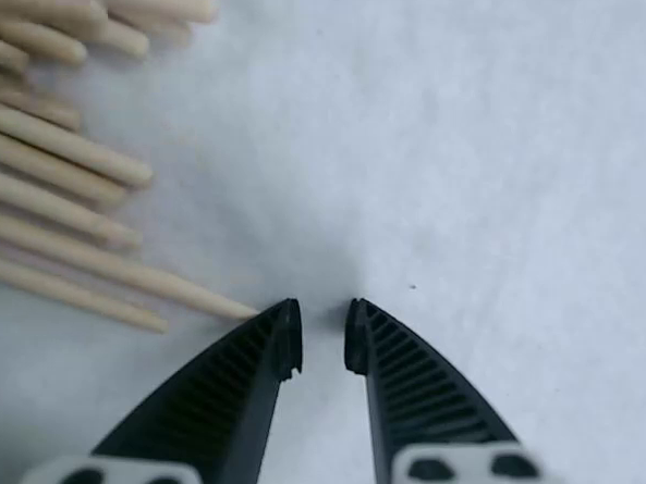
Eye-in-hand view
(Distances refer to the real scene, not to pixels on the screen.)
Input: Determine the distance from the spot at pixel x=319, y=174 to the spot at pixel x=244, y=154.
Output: 2.1 cm
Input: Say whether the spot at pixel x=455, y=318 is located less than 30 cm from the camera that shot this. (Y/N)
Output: Y
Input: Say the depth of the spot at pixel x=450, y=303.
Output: 15.6 cm
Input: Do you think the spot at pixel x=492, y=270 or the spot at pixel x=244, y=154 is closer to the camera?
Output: The spot at pixel x=244, y=154
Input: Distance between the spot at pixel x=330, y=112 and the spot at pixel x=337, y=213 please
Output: 2.8 cm
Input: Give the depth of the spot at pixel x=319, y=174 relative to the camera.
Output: 13.8 cm
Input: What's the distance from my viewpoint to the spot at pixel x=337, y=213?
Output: 14.2 cm
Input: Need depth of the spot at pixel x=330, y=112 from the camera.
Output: 13.5 cm
